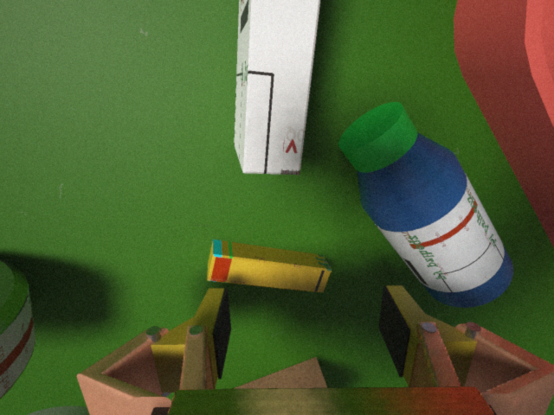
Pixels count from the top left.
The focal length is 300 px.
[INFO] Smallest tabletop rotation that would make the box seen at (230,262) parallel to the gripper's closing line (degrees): 16
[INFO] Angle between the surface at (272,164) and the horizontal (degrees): 0
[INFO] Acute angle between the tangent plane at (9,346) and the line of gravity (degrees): 4
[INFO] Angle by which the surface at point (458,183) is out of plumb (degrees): 60
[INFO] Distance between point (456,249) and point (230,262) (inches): 4.1
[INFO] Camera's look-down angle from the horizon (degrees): 65
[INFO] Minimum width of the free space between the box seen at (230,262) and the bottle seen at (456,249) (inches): 1.3
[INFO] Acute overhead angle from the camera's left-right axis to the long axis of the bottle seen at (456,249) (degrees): 50
